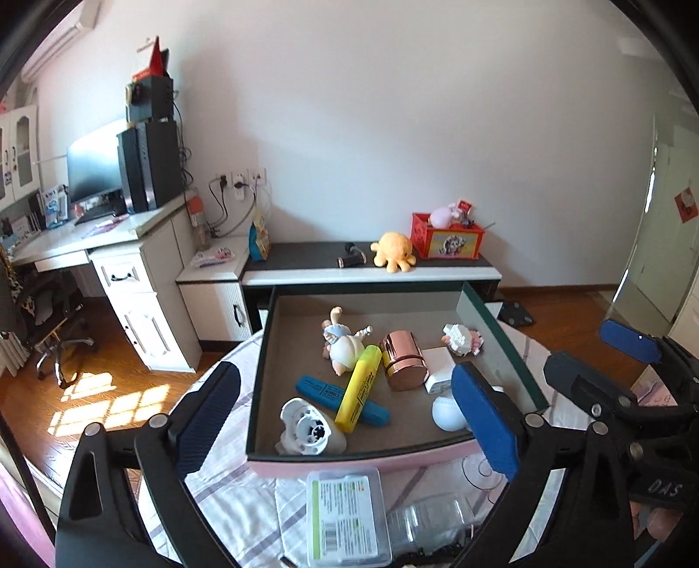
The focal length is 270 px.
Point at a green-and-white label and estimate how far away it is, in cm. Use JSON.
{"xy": [340, 503], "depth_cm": 15.4}
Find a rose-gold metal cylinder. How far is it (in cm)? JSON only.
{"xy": [406, 369], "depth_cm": 26.0}
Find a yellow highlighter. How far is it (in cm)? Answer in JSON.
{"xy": [360, 385], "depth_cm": 24.5}
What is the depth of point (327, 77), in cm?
93.4
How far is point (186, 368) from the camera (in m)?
1.071
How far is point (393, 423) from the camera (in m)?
0.245
